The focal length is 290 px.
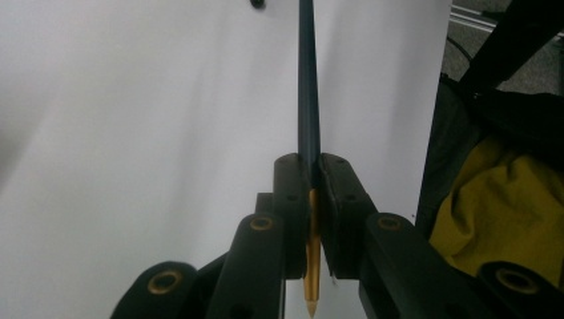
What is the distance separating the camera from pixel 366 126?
0.222 meters

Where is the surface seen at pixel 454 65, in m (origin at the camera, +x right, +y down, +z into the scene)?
(0.556, -0.304, 0.927)

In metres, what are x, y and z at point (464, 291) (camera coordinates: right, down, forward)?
(0.032, 0.023, 0.050)

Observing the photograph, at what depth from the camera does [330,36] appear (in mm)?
244

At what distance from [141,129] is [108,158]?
0.029 meters

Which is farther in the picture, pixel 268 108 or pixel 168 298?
pixel 268 108

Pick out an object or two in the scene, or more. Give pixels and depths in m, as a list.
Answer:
- yellow cloth (506, 200): 0.253 m
- dark pencil (306, 80): 0.096 m

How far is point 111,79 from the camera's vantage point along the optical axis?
21.5 centimetres

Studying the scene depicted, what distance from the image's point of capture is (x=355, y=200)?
0.252 ft

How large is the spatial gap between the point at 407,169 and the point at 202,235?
0.154 m

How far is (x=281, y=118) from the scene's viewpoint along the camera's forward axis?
218mm

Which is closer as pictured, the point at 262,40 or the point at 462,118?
the point at 262,40

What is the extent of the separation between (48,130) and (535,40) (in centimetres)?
49.6

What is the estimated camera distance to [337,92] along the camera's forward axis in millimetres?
229

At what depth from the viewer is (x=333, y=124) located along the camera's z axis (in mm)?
221

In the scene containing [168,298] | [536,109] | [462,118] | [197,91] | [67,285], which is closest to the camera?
[168,298]

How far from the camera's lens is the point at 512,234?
24.1 centimetres

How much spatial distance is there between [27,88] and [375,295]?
0.262m
